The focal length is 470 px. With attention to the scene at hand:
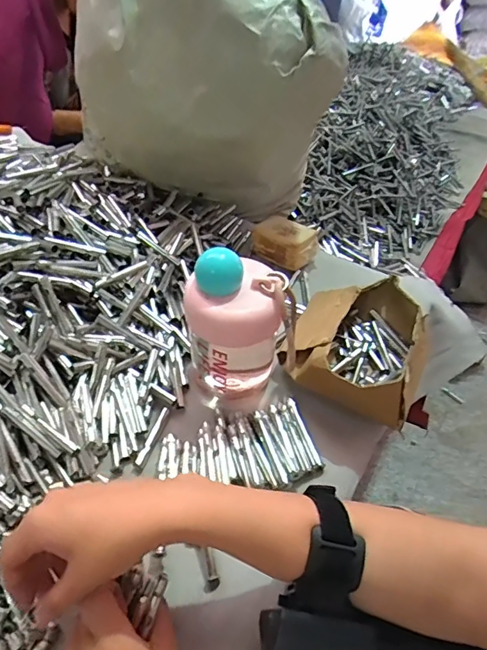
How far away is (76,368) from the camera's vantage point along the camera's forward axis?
477 millimetres

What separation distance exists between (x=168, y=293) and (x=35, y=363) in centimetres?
17.9

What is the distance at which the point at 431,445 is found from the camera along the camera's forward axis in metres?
1.257

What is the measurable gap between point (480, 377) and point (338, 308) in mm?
1120

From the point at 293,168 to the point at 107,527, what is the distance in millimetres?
617

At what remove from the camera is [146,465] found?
0.436 metres

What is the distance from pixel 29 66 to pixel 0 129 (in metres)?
0.408

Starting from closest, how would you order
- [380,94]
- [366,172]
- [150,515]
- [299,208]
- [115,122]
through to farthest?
[150,515]
[115,122]
[299,208]
[366,172]
[380,94]

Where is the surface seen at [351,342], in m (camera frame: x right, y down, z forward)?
(0.126, 0.021, 0.548)

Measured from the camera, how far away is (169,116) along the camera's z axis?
0.580 metres

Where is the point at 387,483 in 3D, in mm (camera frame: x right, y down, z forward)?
(356, 392, 1162)

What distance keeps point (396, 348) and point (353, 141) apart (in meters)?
0.734

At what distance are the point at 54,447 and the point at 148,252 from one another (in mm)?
269

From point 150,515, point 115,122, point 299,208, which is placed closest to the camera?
point 150,515

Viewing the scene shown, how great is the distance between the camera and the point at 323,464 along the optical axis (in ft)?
1.454

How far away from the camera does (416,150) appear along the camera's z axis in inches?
52.94

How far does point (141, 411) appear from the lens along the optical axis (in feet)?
1.515

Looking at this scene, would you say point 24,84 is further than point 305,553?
Yes

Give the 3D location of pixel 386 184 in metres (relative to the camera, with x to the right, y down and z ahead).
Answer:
(0.351, -0.343, 1.152)

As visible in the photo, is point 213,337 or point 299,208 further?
point 299,208

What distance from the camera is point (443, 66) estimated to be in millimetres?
2235

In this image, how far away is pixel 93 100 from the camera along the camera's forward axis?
64.8cm

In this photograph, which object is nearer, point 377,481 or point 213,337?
point 213,337
